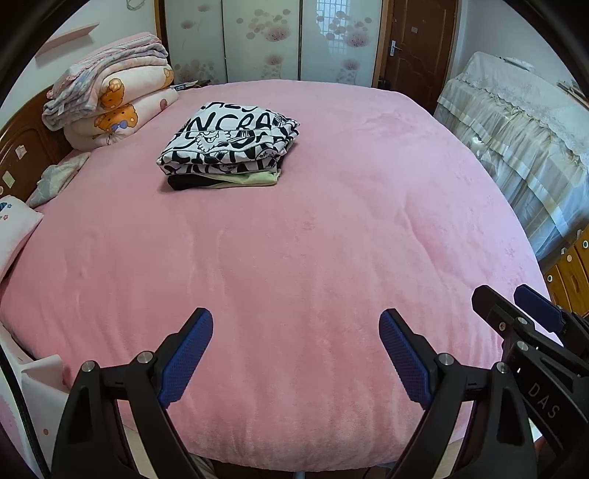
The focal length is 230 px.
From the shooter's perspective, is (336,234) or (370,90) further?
(370,90)

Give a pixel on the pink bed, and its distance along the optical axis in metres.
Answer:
(312, 239), 0.409 metres

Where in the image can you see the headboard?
[22, 147]

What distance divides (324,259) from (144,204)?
45.1cm

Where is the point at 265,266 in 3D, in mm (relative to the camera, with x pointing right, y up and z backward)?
(-46, -26, -373)

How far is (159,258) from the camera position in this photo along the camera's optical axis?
0.373m

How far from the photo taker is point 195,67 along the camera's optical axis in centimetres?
159.0

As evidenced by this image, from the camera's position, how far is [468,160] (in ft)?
2.131

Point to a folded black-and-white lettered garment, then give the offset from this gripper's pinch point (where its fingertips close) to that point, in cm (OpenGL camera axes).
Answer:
(229, 138), offset (-15.8, 31.2, -37.0)

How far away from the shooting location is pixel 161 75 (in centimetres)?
87.1

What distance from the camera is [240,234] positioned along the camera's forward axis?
1.369 feet

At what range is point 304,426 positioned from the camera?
223 mm

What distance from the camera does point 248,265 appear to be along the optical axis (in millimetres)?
374

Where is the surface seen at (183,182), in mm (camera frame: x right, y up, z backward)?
(-263, 163, -484)

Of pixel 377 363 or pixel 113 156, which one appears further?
pixel 113 156

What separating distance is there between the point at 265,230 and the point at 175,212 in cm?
21.6

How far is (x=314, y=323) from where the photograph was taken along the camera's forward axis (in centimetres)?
31.4

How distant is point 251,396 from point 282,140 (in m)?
0.514

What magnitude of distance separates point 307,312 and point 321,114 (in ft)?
2.632

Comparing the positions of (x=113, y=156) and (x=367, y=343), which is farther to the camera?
(x=113, y=156)

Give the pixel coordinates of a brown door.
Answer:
(415, 40)
